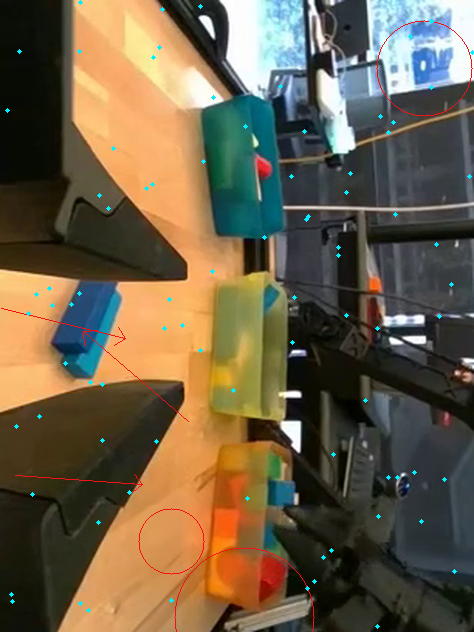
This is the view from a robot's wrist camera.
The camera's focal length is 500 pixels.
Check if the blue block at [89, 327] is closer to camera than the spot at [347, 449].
Yes.
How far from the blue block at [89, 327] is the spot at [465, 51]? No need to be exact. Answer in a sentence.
That's roughly 347 centimeters.
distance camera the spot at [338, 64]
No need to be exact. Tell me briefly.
230 centimeters.
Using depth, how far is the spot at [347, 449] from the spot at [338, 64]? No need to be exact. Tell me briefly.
approx 192 centimeters
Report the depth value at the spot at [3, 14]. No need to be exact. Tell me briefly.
Looks like 3 centimeters.
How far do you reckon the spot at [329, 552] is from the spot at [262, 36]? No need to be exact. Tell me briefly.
337 centimeters
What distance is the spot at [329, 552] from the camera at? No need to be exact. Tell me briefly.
Roughly 53 centimeters from the viewpoint.
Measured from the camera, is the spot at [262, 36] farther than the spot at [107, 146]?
Yes.
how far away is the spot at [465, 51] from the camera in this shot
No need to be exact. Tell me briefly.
Approximately 298 centimeters.
